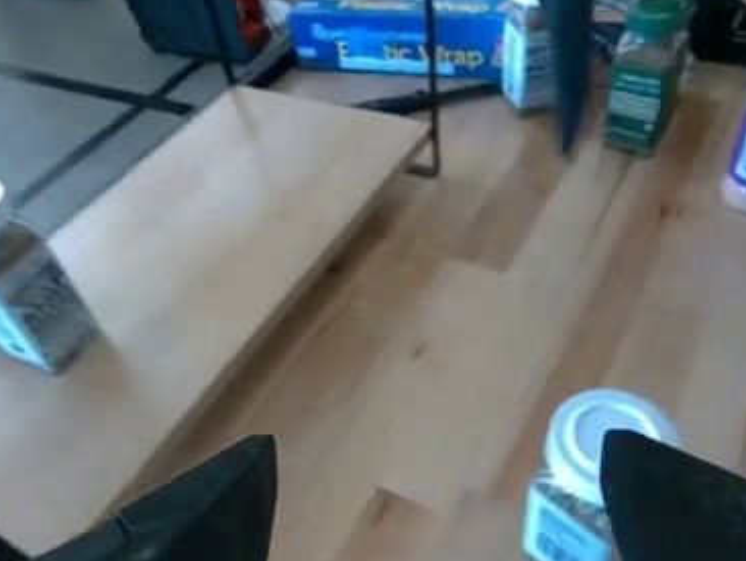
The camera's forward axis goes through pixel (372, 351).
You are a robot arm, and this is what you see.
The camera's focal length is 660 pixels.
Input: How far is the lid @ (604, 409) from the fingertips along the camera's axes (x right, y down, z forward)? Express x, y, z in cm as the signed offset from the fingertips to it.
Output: [7.8, 0.3, 14.0]
